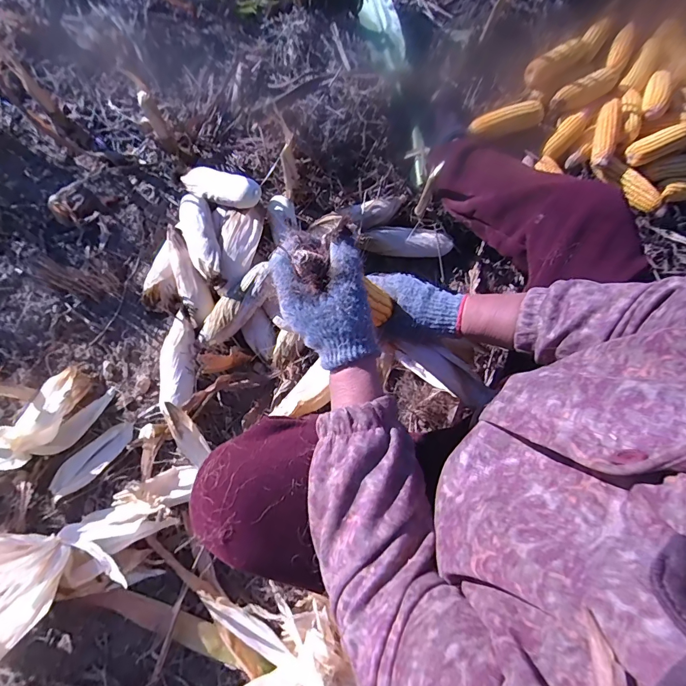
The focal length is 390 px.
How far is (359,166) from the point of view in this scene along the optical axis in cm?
93.9

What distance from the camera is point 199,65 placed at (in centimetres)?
100.0

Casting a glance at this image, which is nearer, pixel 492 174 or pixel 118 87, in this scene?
pixel 492 174

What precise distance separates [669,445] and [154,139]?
1.101 metres

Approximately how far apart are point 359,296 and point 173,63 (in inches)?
40.18

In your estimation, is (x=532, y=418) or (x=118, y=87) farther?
(x=118, y=87)

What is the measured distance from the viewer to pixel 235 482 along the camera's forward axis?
368mm

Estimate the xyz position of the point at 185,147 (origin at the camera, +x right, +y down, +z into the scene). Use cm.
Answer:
(-38.0, -47.2, 94.4)

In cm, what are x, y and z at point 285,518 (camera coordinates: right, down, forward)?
(-5.4, 16.5, 36.7)

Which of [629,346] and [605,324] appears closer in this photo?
[629,346]

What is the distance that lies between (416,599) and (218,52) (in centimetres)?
122.5

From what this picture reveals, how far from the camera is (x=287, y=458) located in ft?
1.308

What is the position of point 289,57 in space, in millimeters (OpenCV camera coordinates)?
(-137, -721, 989)

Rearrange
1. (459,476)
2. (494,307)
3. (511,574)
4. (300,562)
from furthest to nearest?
1. (494,307)
2. (300,562)
3. (459,476)
4. (511,574)

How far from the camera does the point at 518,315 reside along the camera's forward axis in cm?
44.3

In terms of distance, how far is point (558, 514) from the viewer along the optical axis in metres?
0.241

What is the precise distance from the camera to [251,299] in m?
0.804

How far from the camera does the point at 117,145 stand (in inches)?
37.24

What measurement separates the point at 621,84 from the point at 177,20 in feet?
3.839

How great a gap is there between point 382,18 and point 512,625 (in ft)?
4.026

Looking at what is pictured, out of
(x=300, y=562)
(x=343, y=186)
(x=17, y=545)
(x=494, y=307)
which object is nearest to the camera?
(x=300, y=562)

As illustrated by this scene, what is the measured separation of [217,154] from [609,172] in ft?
3.071

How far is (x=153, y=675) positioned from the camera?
0.695 m
